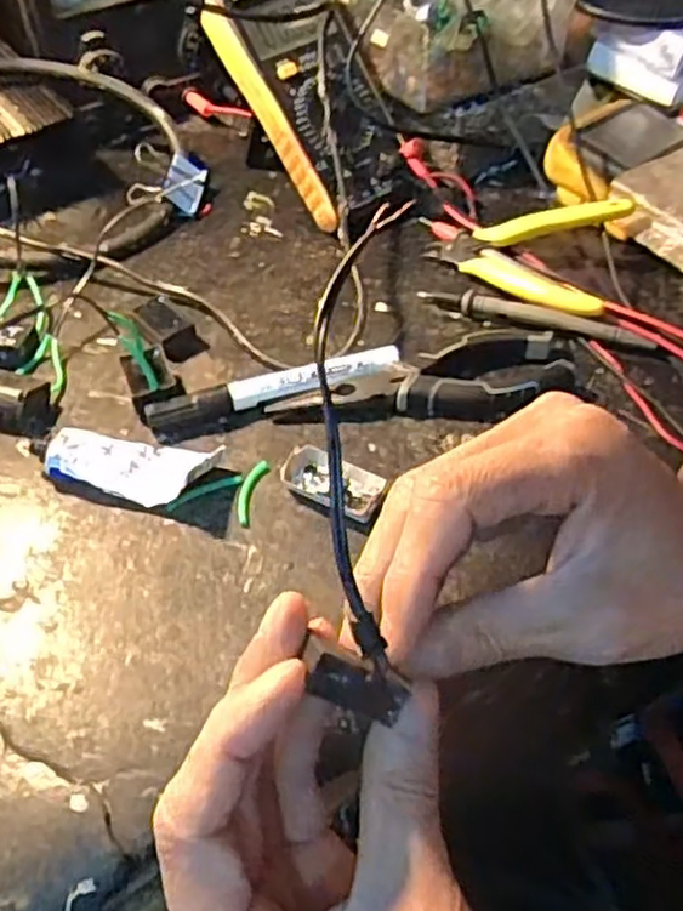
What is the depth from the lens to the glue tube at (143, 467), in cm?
40.8
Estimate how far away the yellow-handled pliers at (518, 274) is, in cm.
51.0
